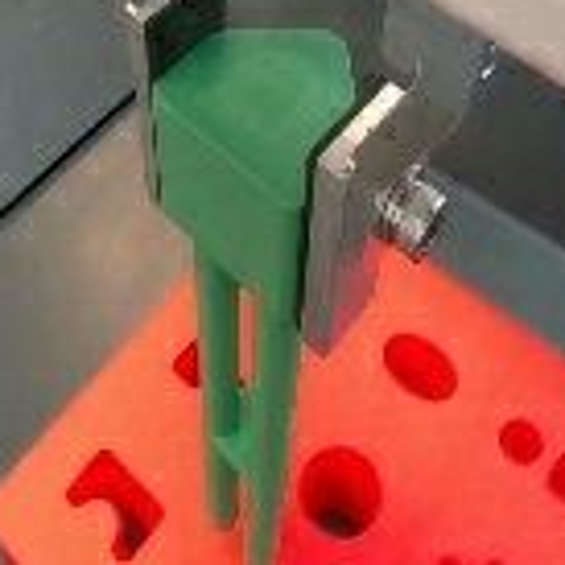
What's the depth of the spot at pixel column 430, row 397 in this frame in cm?

34.2 centimeters.

What is the Euclidean distance between the spot at pixel column 439, row 443 and the spot at pixel column 270, row 290 in cm?

19.1 centimeters.

depth of the spot at pixel column 270, row 290
[cm]

13.2 centimeters.

Let me check the distance from the spot at pixel column 51, row 315 to the spot at pixel column 402, row 410. [cm]

22.4 centimeters.

How far back from the lens is the spot at pixel column 402, row 410 in cm?

30.8 centimeters.

Distance of the spot at pixel column 439, row 443 from the lens in cm?

30.0 centimeters.

